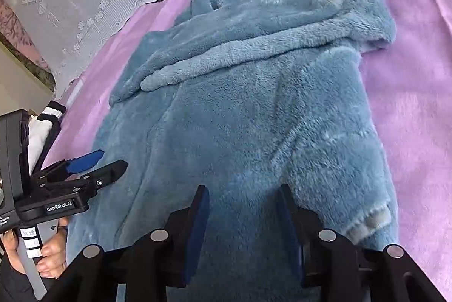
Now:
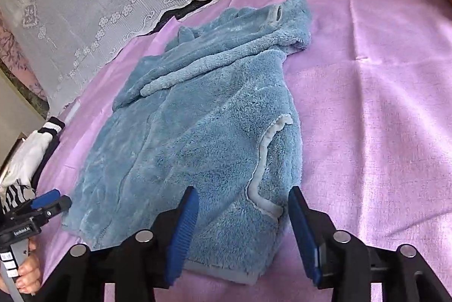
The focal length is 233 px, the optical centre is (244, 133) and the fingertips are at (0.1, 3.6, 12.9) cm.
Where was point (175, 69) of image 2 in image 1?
[185, 56]
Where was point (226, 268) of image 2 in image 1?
out of view
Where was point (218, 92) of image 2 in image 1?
[253, 112]
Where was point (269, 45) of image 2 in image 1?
[335, 37]
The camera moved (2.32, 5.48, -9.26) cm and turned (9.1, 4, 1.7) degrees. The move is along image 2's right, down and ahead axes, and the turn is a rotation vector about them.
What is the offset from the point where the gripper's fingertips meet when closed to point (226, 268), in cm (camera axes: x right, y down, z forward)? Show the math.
Same point in image 1: out of view, so can't triangulate
Depth ≈ 11.4 cm
Right of the camera ≈ -1.0 cm
Down from the camera ≈ 7.5 cm
Offset = (right, down, depth) − fingertips = (-1.0, 7.5, 11.4) − (0.1, 3.6, 12.9) = (-1.1, 3.9, -1.5) cm
If I closed now, would that point be between the fingertips? no
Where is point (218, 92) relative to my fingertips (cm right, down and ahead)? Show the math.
Same point in image 1: (253, 112)
Lens distortion: small
Corrected for the turn = (253, 112) rotated by (-9.1, -4, -1.7) degrees = (237, 149)
Shift in y = 149 − 92 = 57 px
Pixels from centre = 149 − 133 = 16 px
Depth = (focal length × move down − pixels from centre × move ahead) / shift = (233 × 5.48 − 16 × (-9.26)) / 57 = (1276.84 − (-148.16)) / 57 = 1425 / 57 = 25.0 cm
Right of the camera = (x − centre x) × depth / focal length = (218 − 244) × 25.0 / 233 = -2.8 cm
Down from the camera = (y − centre y) × depth / focal length = (92 − 133) × 25.0 / 233 = -4.4 cm
Offset = (right, down, depth) − fingertips = (-2.8, -4.4, 25.0) − (0.1, 3.6, 12.9) = (-2.9, -8.0, 12.1) cm
If I closed now, would that point be between the fingertips? no
